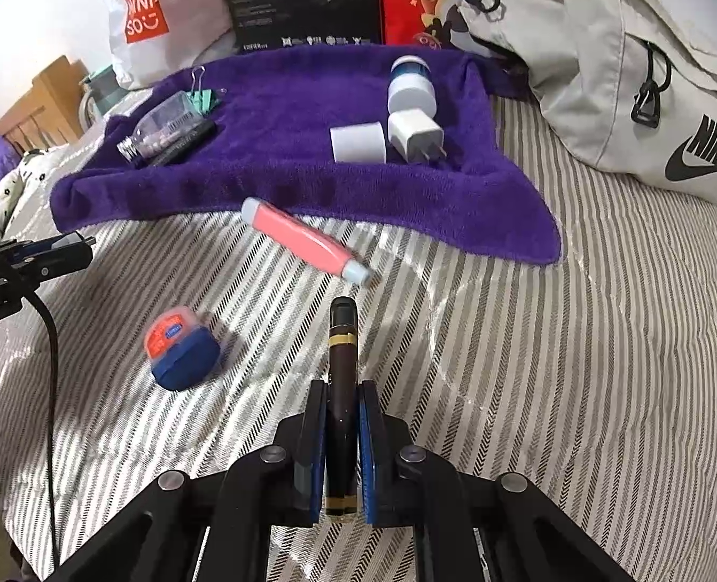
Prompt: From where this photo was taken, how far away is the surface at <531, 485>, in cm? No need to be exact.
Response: 6

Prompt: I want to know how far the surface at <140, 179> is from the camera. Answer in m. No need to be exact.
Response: 0.18

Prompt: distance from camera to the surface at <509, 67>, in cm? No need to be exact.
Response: 24

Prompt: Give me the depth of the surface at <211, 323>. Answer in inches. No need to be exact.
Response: 6

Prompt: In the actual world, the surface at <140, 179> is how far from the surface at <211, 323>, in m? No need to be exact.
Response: 0.12

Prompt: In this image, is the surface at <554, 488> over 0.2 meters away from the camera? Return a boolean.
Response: false

